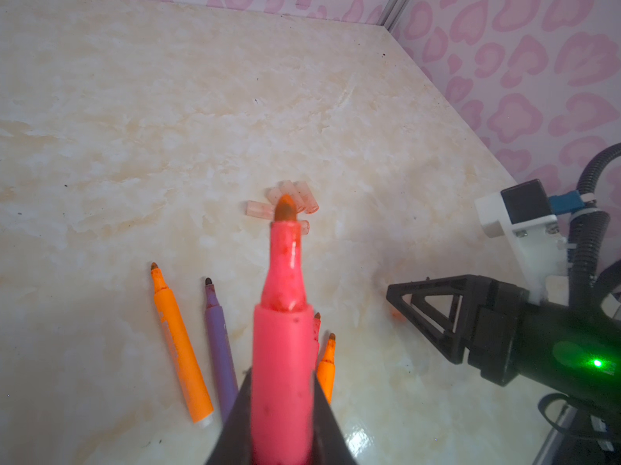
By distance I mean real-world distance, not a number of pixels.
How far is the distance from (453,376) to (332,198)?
0.735 feet

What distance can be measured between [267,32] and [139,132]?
0.321 metres

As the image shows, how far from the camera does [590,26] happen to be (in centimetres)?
49.2

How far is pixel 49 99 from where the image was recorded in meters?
0.238

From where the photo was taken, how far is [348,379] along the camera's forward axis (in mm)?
247

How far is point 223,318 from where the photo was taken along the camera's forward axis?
0.692 feet

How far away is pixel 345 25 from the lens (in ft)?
1.964

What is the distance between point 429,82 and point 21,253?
0.744m

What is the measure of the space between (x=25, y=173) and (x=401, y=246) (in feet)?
1.312

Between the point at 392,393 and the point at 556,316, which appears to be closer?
the point at 556,316

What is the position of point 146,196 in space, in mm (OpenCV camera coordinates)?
(-161, -33, 238)

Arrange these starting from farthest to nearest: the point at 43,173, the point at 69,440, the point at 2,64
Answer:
1. the point at 2,64
2. the point at 43,173
3. the point at 69,440

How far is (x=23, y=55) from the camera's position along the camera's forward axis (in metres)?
0.247

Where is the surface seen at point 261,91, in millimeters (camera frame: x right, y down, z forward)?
(-74, -195, 379)

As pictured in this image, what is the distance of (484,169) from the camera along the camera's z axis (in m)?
0.538

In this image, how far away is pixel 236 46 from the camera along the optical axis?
1.327 feet

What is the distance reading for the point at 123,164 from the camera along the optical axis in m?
0.242

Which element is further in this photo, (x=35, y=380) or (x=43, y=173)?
(x=43, y=173)

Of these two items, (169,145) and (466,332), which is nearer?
(466,332)

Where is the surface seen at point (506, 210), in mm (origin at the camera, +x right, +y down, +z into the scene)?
(159, -17, 237)

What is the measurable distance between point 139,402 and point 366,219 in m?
0.289

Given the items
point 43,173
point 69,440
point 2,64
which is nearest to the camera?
point 69,440

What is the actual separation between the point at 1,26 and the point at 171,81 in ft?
0.594
